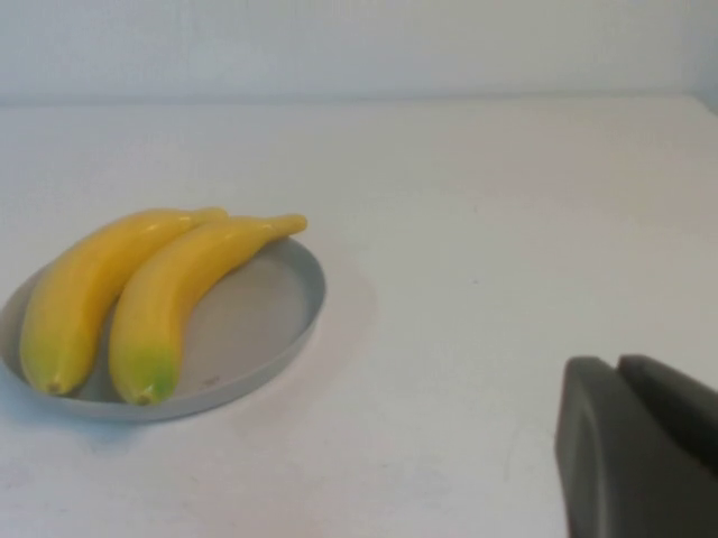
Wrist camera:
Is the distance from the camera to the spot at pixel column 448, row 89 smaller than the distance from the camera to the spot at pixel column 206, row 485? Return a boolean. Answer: False
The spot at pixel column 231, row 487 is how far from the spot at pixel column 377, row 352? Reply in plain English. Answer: roughly 12.1 cm
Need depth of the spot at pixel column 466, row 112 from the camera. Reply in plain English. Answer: It's about 77.4 cm away.
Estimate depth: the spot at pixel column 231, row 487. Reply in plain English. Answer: Close to 31.5 cm.
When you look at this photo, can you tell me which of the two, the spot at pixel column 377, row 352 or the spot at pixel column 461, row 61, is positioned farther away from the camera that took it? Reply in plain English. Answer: The spot at pixel column 461, row 61 is further away.
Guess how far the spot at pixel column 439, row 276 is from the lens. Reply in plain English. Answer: Roughly 47.2 cm from the viewpoint.
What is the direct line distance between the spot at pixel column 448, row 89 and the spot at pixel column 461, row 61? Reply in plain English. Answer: Around 3.5 cm, point to point.
